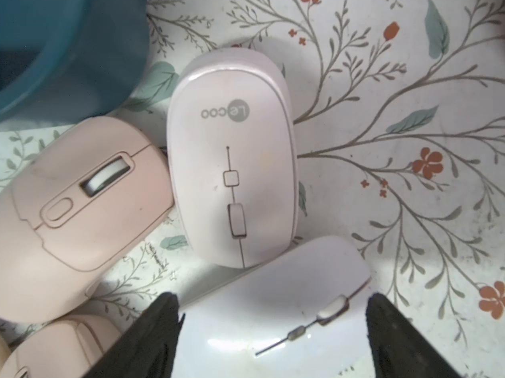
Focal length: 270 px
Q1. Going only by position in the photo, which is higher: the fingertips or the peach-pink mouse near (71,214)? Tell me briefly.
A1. The peach-pink mouse near (71,214) is higher in the photo.

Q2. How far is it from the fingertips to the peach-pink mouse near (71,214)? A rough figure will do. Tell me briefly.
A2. I estimate 90 mm.

